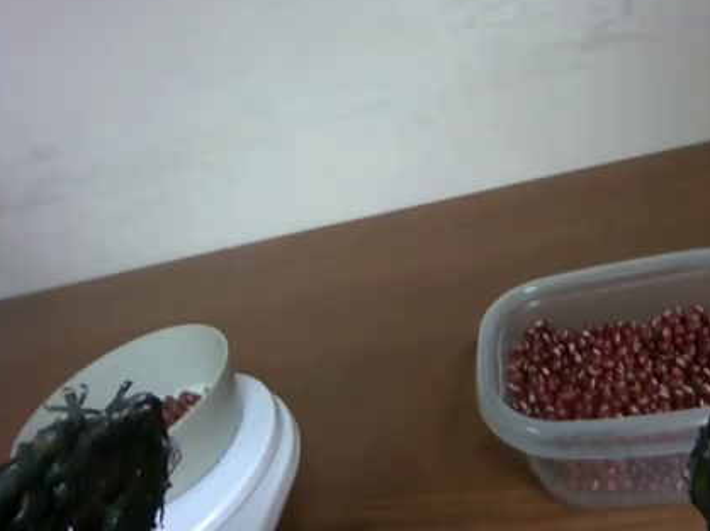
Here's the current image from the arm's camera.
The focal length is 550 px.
(1) Robot, how far forward along the gripper's axis is the bowl at 175,360 from your fingertips? A rough figure will do.
Solution: 222 millimeters.
(2) How far across, left or right, is the bowl at 175,360 from the jaws? A rough figure will do.
Solution: Left: 177 millimeters.
